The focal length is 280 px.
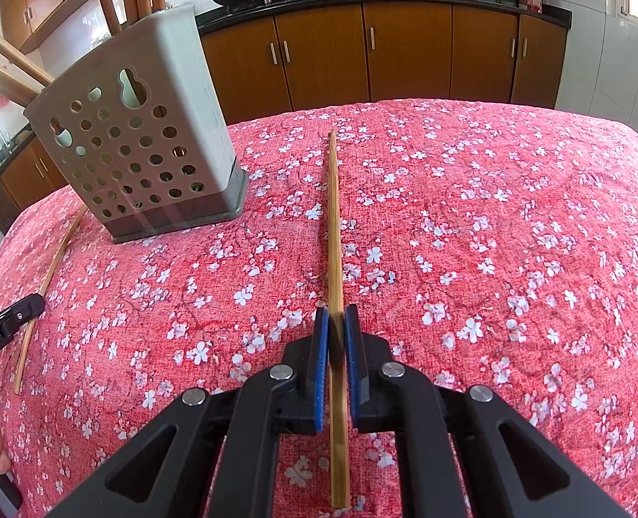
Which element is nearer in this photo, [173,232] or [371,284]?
[371,284]

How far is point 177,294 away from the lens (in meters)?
0.153

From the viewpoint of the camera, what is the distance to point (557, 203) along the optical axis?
5.98 inches

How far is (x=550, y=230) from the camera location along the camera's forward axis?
0.139 metres

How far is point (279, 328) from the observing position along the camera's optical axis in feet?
0.434

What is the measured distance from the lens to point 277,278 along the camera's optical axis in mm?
151

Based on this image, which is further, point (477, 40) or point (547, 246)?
point (477, 40)

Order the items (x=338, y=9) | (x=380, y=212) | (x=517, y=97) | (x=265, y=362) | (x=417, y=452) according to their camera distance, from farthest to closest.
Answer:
(x=517, y=97)
(x=338, y=9)
(x=380, y=212)
(x=265, y=362)
(x=417, y=452)

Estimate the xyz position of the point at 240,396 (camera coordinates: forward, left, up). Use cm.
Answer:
(6.9, 2.2, -3.7)

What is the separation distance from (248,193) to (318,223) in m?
0.068

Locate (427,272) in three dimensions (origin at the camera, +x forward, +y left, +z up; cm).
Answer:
(13.8, -5.5, -0.7)

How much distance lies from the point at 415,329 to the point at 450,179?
11.7cm

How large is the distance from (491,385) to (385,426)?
6.3 centimetres

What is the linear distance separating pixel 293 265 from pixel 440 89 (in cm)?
141.0

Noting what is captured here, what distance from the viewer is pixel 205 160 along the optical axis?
153 millimetres

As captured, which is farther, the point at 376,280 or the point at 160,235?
the point at 160,235

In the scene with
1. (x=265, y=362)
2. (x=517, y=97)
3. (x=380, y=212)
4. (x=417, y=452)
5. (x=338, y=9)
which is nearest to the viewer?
(x=417, y=452)

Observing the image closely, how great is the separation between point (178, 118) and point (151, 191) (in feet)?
0.198

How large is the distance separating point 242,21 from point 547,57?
1.550m

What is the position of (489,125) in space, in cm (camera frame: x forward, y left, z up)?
(22.6, -17.1, 13.4)

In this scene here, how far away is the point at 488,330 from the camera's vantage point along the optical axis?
0.367 feet

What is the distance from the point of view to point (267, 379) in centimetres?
7.6

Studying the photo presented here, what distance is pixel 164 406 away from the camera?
11.2 cm
